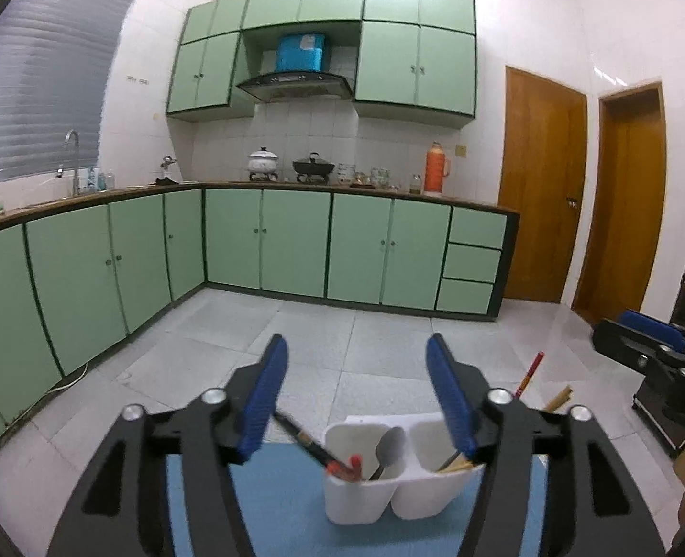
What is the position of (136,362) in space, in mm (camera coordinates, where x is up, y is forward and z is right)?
(-418, 1151, -1025)

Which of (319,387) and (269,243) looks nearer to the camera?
(319,387)

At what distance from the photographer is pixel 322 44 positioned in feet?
5.443

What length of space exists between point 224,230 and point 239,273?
1.082 ft

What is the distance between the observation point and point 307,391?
118.3cm

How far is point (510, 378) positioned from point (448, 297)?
0.720 metres

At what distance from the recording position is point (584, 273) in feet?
6.618

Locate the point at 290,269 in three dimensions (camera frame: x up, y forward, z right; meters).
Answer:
(0.062, 1.972, -0.355)

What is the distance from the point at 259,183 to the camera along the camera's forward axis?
5.947ft

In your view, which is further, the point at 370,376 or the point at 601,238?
the point at 601,238

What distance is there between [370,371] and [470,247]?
100.6 centimetres

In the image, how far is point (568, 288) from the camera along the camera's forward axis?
7.242 ft

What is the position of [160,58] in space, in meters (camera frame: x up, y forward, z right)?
(1.711, 1.493, -1.479)

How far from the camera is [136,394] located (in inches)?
37.66

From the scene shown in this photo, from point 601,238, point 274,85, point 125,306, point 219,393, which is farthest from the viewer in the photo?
point 601,238

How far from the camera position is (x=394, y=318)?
6.237 feet

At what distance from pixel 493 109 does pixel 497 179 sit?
0.599 m

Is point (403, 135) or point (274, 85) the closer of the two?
point (274, 85)

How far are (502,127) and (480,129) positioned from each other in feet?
0.651

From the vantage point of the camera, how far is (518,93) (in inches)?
69.72

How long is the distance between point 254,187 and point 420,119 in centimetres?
128.9

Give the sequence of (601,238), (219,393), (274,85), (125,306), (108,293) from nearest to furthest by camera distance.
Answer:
(219,393)
(108,293)
(125,306)
(274,85)
(601,238)

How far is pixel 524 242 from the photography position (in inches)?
86.01
